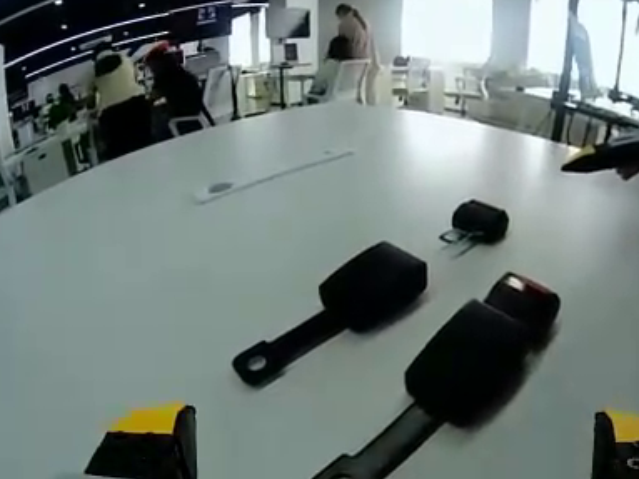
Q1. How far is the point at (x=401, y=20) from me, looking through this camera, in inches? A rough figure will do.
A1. 163 in

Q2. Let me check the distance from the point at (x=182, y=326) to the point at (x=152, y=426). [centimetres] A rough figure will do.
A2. 17 cm

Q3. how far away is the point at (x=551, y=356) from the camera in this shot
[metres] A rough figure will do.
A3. 0.18 m

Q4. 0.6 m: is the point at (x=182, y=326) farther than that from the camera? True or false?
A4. false

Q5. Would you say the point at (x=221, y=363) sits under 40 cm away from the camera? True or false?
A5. true

